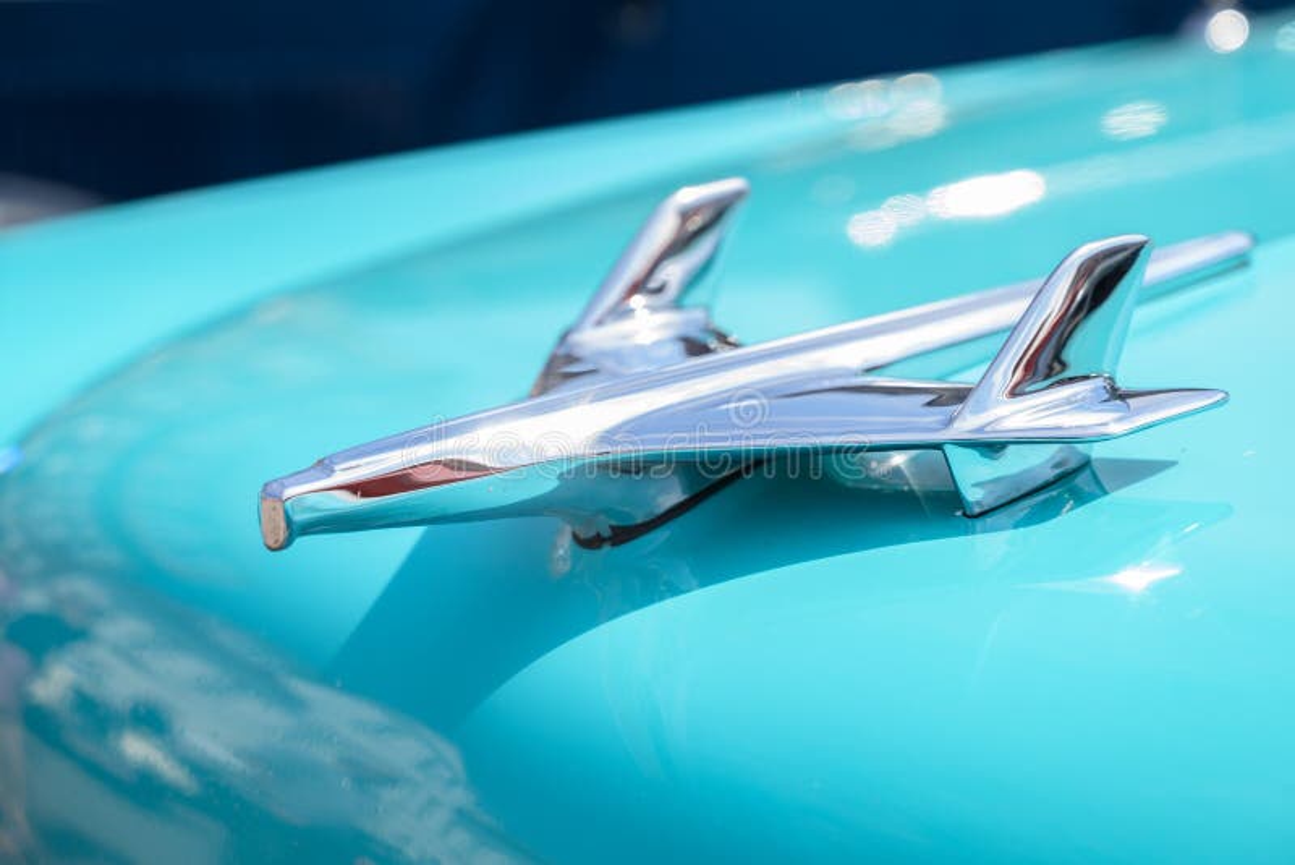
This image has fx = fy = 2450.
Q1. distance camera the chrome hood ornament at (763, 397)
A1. 32 inches

